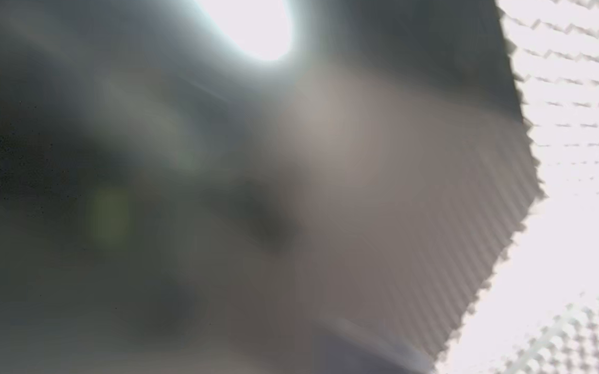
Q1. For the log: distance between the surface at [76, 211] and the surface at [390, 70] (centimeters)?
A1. 14.1 centimeters

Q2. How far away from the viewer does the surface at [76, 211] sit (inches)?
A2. 4.2 inches

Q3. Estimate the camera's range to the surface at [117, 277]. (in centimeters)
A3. 12.1 centimeters

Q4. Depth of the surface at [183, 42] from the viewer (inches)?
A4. 4.2 inches

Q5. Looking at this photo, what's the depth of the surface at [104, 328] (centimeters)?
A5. 12.5 centimeters

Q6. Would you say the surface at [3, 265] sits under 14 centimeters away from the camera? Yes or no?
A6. yes

